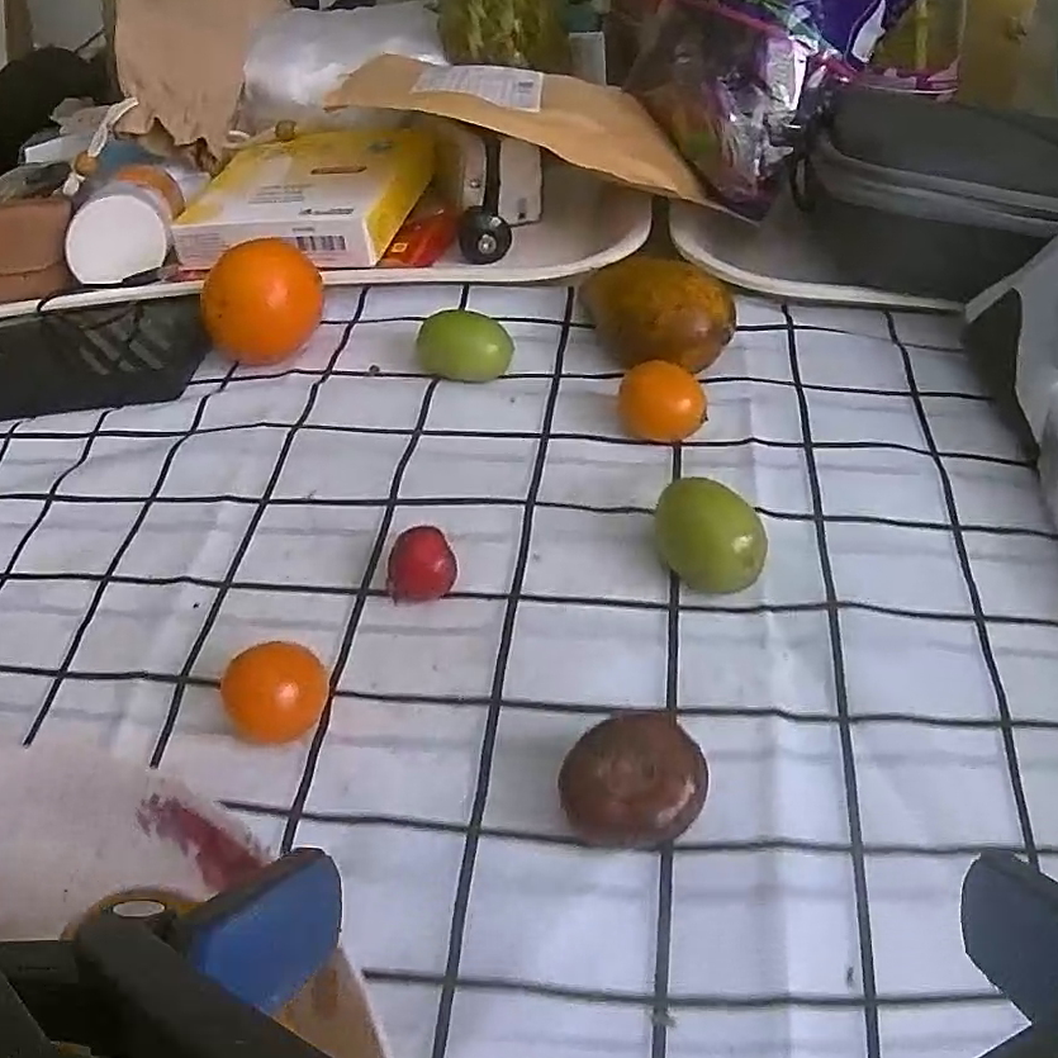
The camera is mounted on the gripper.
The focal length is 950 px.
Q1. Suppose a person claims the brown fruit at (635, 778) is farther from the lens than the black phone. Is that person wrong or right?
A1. wrong

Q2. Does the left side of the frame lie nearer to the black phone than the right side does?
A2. yes

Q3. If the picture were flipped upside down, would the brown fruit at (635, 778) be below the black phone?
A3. no

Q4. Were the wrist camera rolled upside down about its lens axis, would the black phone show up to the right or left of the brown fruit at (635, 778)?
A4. right

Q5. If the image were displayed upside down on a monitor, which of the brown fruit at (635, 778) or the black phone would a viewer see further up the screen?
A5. the brown fruit

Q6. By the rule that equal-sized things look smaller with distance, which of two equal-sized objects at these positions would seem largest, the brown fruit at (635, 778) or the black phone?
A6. the brown fruit

